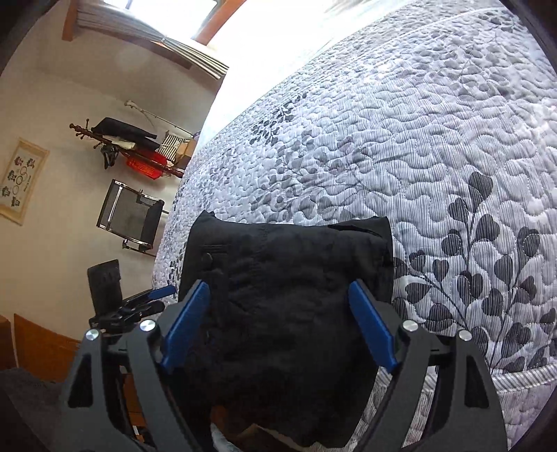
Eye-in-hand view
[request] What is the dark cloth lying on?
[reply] A patterned quilt
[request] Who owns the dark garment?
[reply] The photo can't tell me that.
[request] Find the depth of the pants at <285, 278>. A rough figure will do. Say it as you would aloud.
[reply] fourteen centimetres
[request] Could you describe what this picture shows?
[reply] A wide, tilted view from a gripper shows a dark piece of clothing on a grey and white patterned quilt, with part of a room in the background.
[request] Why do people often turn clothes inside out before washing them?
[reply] It helps protect the outer side from fading and wear.
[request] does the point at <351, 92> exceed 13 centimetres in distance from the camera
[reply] yes
